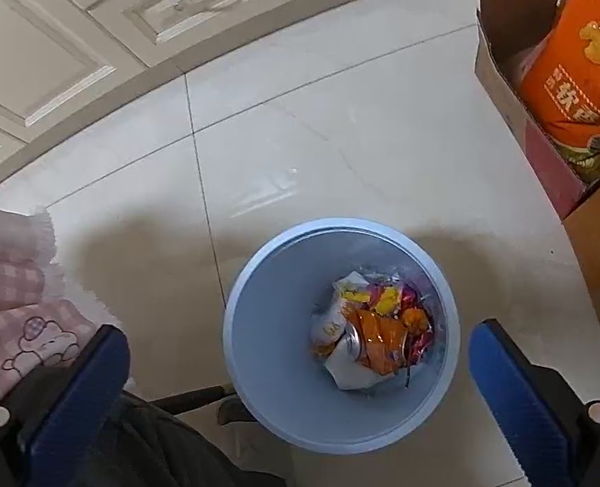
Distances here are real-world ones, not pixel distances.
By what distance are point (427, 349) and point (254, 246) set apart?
0.354 meters

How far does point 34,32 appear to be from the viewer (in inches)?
24.47

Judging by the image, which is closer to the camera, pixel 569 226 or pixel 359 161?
pixel 569 226

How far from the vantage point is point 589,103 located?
0.463m

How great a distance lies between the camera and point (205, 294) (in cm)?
78.7

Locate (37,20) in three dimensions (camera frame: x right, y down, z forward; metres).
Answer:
(-0.483, -0.396, 0.599)

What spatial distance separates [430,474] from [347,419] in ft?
0.829

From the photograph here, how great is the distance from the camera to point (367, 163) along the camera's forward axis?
29.16 inches

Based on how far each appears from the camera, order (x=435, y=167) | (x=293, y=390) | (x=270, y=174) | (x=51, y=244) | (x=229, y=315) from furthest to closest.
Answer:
(x=270, y=174) → (x=435, y=167) → (x=293, y=390) → (x=229, y=315) → (x=51, y=244)

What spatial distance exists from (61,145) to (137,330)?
55.5 cm

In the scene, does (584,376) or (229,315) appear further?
(584,376)

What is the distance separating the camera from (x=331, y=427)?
0.460m

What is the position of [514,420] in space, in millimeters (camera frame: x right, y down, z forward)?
(51, 44, 88)

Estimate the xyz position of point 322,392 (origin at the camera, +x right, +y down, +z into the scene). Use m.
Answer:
(0.031, 0.210, 0.578)

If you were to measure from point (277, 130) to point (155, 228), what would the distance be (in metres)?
0.318

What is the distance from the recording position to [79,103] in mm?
860

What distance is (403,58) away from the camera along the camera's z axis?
0.757 m

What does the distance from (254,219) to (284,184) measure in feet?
0.278

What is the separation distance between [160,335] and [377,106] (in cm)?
60.3

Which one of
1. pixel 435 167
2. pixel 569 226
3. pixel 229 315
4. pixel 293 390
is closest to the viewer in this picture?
pixel 229 315

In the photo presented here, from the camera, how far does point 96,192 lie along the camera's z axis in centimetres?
92.0

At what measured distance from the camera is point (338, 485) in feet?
2.121
